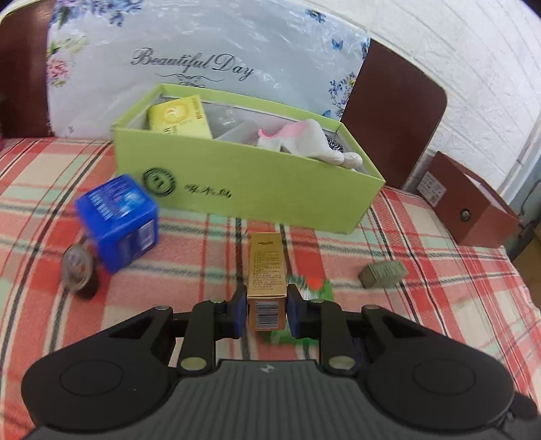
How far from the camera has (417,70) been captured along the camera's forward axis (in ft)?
1.003

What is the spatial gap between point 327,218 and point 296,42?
0.245 m

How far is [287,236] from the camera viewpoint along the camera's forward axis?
27.5 centimetres

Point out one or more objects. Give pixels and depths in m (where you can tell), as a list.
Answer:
- gold box (265, 285)
- dark tape roll (79, 270): 0.155 m
- yellow packet (179, 116): 0.259 m
- open light-green box (243, 182): 0.236 m
- blue cube box (118, 222): 0.159 m
- brown box (473, 210): 0.349 m

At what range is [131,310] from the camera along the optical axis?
0.167 m

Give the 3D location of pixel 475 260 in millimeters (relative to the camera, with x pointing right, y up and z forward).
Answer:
(426, -64, 379)

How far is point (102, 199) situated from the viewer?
0.164 metres

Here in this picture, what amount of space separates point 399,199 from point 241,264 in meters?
0.339

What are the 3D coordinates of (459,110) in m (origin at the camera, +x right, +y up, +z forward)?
(0.416, 0.257, 0.378)

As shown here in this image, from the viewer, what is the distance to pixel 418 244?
0.344 meters

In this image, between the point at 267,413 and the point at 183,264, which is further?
the point at 183,264

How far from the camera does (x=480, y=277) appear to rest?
347 mm

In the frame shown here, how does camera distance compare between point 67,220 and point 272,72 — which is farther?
point 272,72

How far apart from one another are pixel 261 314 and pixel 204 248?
11.4 centimetres

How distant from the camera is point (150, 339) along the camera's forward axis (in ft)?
0.222

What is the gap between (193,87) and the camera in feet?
0.973

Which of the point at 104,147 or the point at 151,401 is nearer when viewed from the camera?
the point at 151,401

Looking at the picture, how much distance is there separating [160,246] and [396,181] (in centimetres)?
46.0
